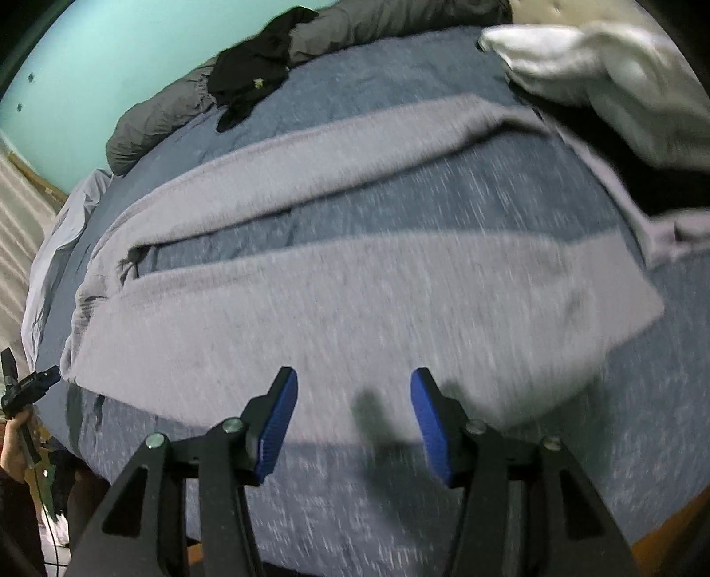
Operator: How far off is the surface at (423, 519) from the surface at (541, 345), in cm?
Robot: Close to 12.3 cm.
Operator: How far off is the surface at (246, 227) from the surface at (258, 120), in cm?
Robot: Close to 36.7 cm.
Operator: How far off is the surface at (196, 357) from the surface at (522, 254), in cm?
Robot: Close to 29.2 cm.
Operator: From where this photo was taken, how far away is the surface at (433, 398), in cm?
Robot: Depth: 9.3 cm.
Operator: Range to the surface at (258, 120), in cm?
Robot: Its depth is about 48.4 cm.
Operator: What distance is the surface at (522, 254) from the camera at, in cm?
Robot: Looks like 15.7 cm.
